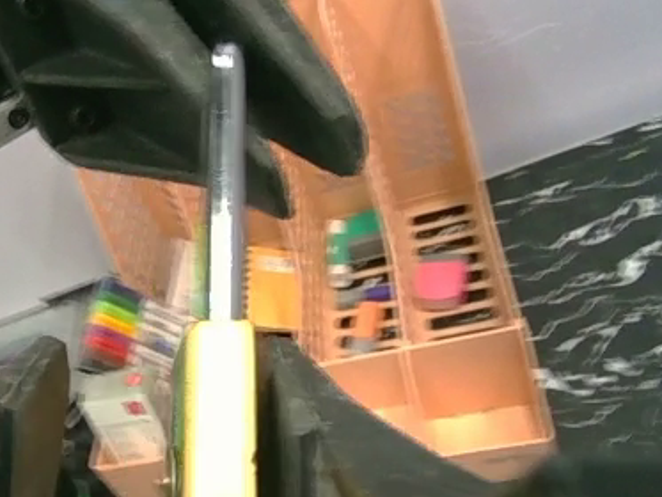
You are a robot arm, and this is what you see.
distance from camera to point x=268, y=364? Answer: around 12.2 centimetres
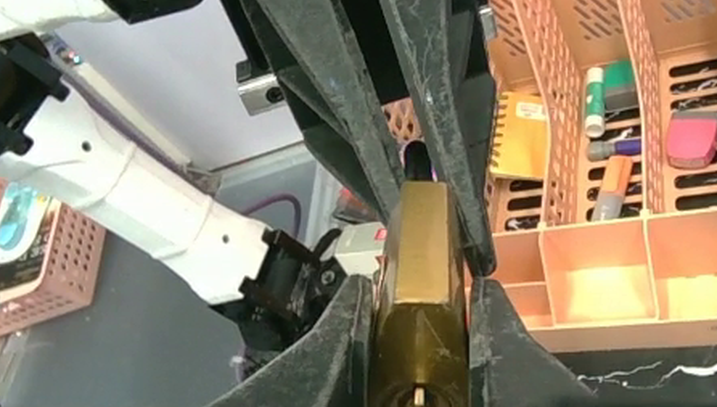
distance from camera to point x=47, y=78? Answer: around 47.7 centimetres
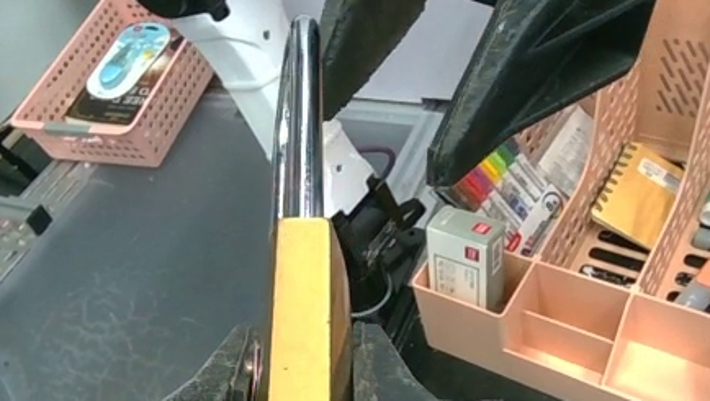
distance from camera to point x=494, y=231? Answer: around 55.6 centimetres
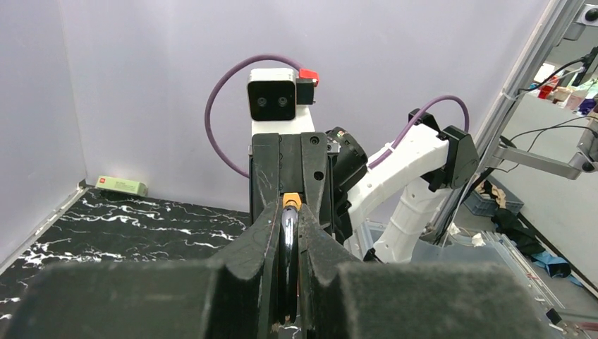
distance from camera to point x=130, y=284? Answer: around 3.6 centimetres
